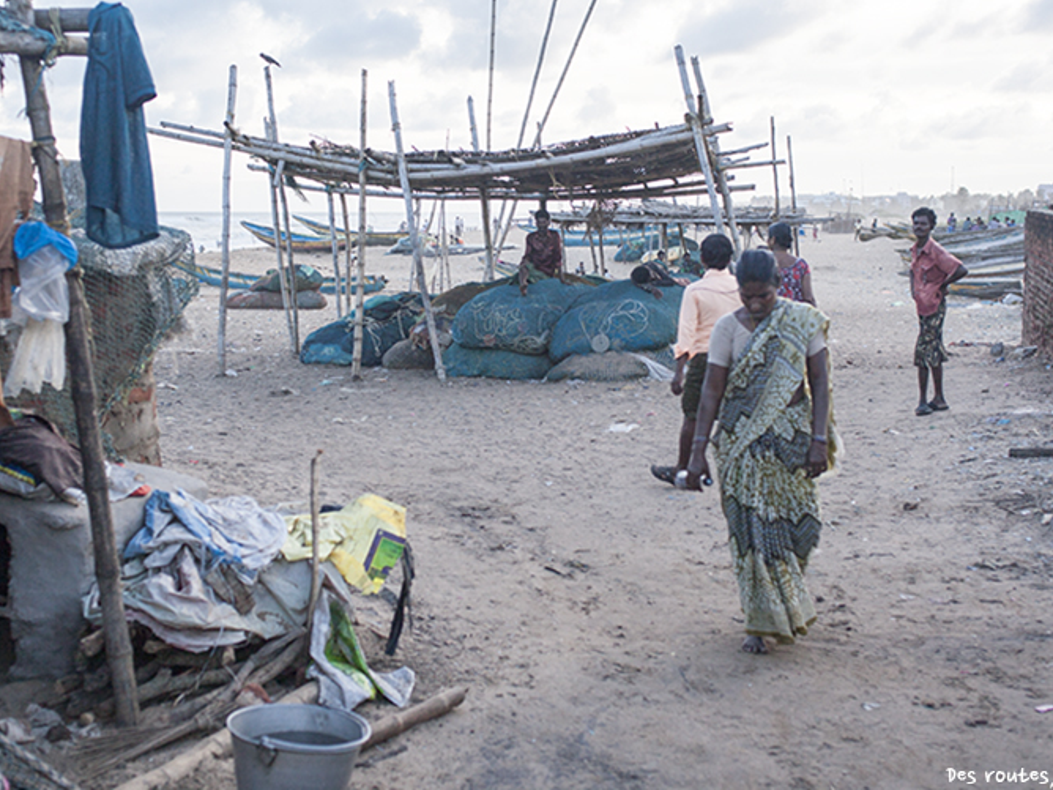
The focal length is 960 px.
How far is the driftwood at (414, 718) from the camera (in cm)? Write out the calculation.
Edge pixels: (370, 735), (467, 691)
Real size ≈ 36.0 cm
Size in the image = √((467 − 370)² + (735 − 691)²) = 107 px
Distance from the camera = focal length × real size / size in the image = 960 × 36.0 / 107 = 323.0 cm
